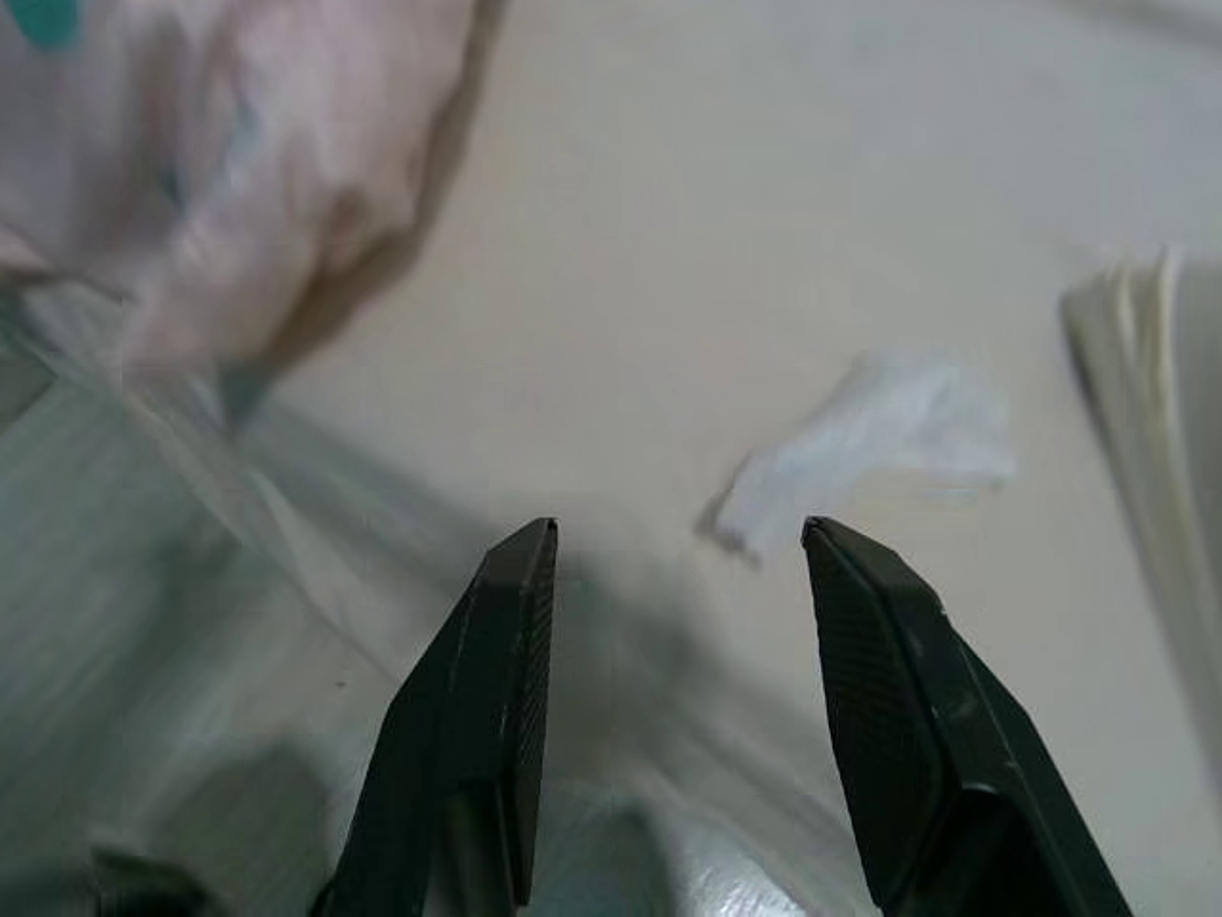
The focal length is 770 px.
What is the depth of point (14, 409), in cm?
86.8
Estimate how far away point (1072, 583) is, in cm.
22.4
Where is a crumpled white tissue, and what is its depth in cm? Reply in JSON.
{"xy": [881, 446], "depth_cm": 24.4}
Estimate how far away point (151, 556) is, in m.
0.826
